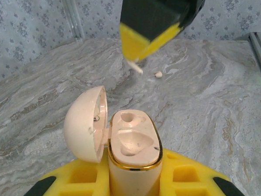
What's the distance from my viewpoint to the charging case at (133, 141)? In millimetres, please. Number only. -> 70
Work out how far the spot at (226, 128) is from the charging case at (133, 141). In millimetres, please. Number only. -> 279
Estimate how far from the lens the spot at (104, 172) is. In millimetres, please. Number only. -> 66
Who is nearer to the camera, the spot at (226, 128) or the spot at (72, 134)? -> spot at (72, 134)
